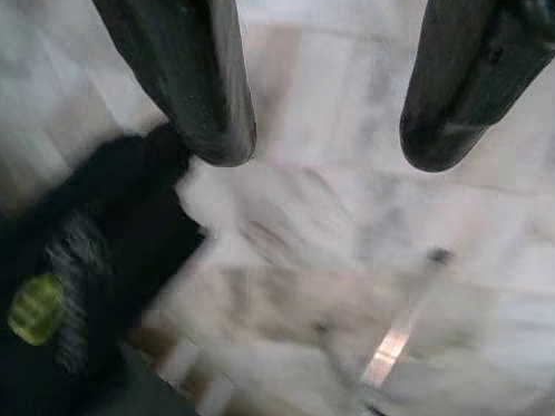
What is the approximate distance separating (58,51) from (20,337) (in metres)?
0.810

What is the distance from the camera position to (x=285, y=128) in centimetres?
97.9

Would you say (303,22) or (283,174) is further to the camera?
(283,174)

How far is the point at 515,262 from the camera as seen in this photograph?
94.9cm

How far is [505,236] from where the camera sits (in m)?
0.924

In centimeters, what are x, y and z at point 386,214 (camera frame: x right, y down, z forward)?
(24.8, 1.5, 100.4)

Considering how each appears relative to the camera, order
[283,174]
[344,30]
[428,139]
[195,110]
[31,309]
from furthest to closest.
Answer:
1. [283,174]
2. [344,30]
3. [31,309]
4. [428,139]
5. [195,110]

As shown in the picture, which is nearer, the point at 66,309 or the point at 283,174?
the point at 66,309

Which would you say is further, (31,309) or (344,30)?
(344,30)

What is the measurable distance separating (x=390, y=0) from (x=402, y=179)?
35.9 cm

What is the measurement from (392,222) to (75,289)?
2.238ft

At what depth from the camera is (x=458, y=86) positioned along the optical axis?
0.220 ft

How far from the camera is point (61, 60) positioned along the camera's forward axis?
3.602 feet

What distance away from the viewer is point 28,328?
1.712 ft

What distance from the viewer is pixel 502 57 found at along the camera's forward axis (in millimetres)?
60

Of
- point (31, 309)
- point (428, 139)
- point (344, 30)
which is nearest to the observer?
point (428, 139)

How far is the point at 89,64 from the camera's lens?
1.071 m

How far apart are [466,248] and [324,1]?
60.4 cm

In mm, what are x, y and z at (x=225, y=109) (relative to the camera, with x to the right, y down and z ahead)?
(-9, -17, 76)

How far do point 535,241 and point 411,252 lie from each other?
0.264 m

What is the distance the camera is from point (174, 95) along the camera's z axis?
0.068 metres

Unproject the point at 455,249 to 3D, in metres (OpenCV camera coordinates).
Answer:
(0.402, 0.093, 0.987)

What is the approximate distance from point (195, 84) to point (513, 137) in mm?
892
